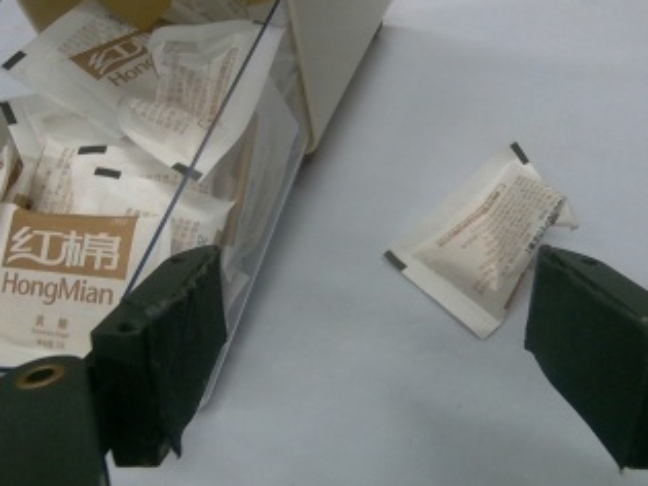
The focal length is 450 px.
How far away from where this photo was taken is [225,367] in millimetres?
151

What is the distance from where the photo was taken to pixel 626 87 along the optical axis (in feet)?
0.719

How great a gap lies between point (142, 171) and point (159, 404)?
0.312 feet

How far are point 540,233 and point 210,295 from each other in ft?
0.353

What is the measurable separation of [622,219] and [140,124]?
17.7 cm

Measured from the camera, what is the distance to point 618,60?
0.234 meters

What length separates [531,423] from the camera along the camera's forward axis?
0.128m

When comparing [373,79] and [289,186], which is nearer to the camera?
[289,186]

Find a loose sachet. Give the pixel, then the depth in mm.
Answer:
(486, 235), 160 mm

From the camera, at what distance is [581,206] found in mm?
175

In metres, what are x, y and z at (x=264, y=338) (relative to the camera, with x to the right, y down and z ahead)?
(-0.021, 0.033, 0.156)

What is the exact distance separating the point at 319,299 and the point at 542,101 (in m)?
0.154

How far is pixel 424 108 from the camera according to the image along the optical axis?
8.96 inches

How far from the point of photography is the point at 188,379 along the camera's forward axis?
78 mm

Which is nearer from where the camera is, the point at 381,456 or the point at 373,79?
the point at 381,456

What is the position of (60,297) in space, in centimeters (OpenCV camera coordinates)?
(-7.5, 1.5, 12.8)

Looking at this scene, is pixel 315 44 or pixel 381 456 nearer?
pixel 381 456

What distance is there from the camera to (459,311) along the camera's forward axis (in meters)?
0.151
